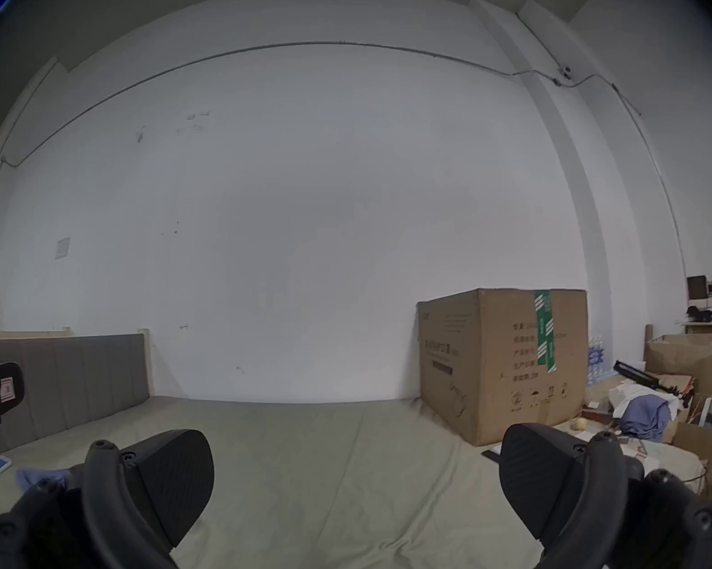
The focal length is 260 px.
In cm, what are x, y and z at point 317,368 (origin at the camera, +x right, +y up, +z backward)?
(-19.2, -41.4, -121.0)

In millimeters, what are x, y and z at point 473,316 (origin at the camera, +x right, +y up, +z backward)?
(360, -92, -732)

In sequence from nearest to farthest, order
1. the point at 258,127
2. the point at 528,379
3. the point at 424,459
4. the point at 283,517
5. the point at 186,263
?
1. the point at 283,517
2. the point at 424,459
3. the point at 528,379
4. the point at 186,263
5. the point at 258,127

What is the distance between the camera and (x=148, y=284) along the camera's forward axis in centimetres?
118.6

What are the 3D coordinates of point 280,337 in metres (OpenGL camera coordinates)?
(-0.373, -0.260, -1.218)

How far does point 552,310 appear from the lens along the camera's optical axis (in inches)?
28.02

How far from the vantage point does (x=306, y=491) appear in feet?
1.49

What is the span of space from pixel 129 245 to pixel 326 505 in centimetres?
174.3

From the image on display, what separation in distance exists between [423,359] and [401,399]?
234mm

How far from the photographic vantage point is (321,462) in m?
0.59

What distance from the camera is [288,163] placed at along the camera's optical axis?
1365 mm

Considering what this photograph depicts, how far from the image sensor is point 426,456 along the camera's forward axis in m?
0.60

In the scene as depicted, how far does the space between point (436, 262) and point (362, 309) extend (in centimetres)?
47.7

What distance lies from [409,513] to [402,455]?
0.26 metres

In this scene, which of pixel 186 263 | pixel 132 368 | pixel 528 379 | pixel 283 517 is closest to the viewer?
pixel 283 517

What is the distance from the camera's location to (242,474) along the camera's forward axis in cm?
49.6

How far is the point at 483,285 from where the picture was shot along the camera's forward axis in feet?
4.47

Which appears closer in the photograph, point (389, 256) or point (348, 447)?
point (348, 447)

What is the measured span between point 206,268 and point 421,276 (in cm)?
114.7

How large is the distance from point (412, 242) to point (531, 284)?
0.85 metres

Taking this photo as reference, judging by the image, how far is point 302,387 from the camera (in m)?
1.19

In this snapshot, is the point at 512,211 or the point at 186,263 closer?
the point at 186,263

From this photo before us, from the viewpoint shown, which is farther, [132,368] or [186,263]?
[186,263]
